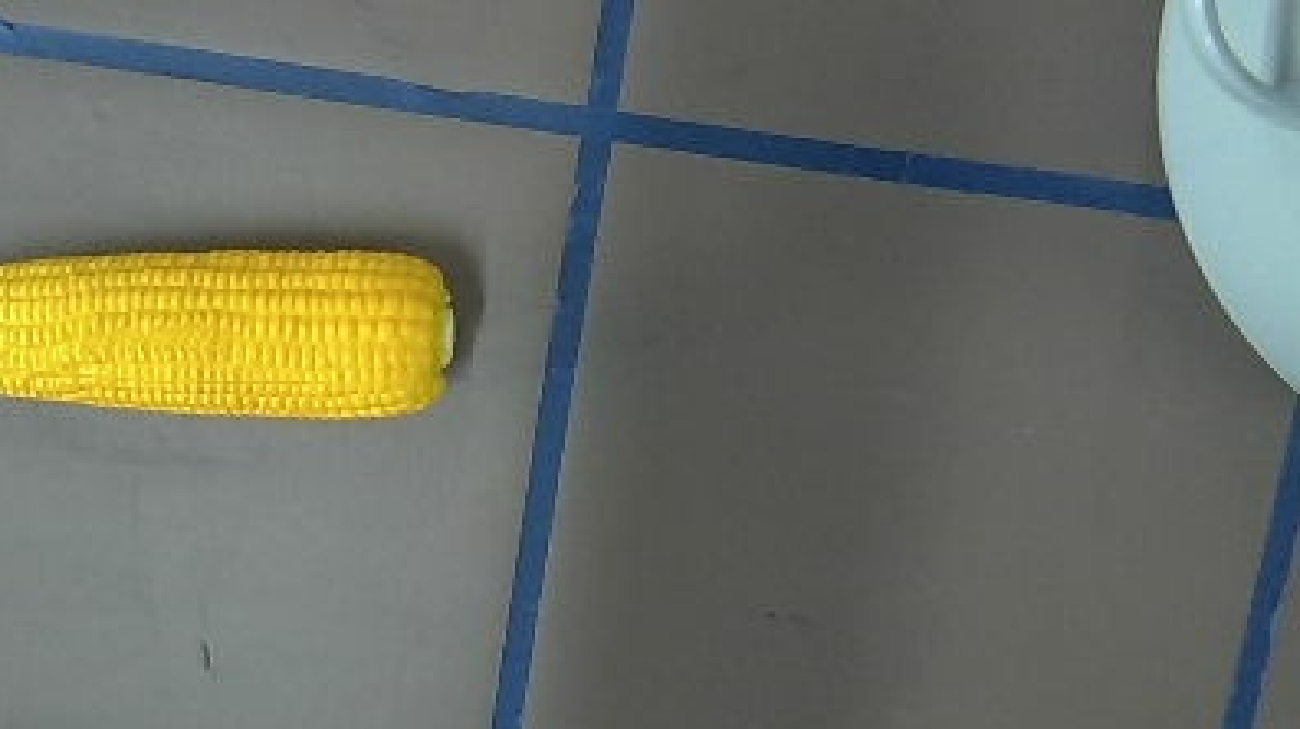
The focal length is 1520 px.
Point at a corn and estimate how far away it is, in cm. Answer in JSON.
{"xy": [320, 336], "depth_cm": 44.6}
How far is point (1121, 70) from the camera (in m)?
0.47
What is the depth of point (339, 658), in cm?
50.6
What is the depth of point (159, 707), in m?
0.51
